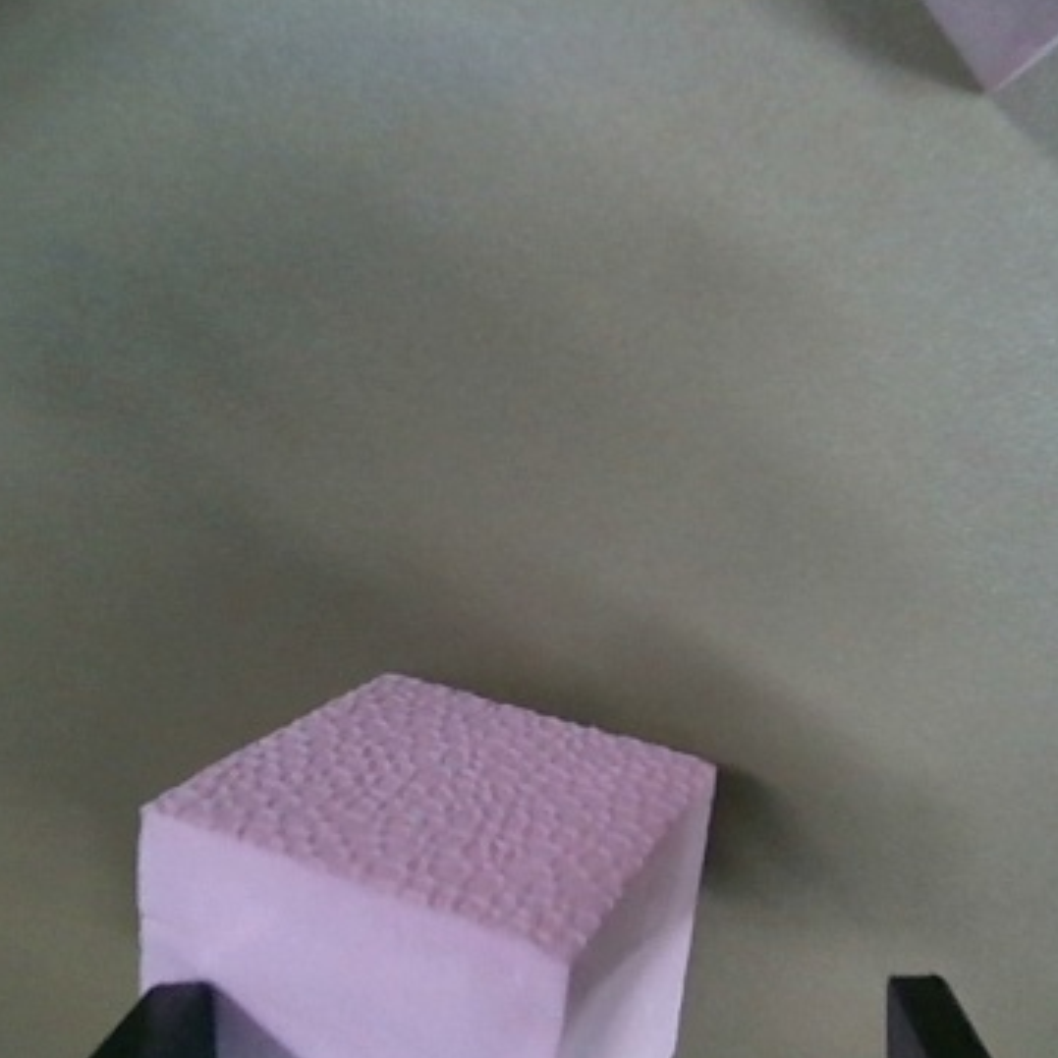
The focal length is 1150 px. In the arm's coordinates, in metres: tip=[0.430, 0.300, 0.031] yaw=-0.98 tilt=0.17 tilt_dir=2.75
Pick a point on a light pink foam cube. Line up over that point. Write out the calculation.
Light pink foam cube: pixel (428, 891)
Going straight down, the gripper lands at: (553, 994)
Gap right in the image ≈ -0.009 m
Gap up in the image ≈ 0.029 m
Image right, in the arm's axes = (cos(yaw), sin(yaw)) = (cos(-0.98), sin(-0.98)) = (0.557, -0.830)
Image up, in the arm's axes = (-sin(yaw), cos(yaw)) = (0.830, 0.557)
Move = gap right × image right + gap up × image up = -0.009 × (0.557, -0.830) + 0.029 × (0.830, 0.557) = (0.019, 0.024) m
New position = tip + move = (0.430, 0.300) + (0.019, 0.024) = (0.449, 0.324) m
Length of the move = √(0.019² + 0.024²) = 0.031 m
Lined up to begin with (within 0.02 m)? 0.031 ≥ 0.02, so no
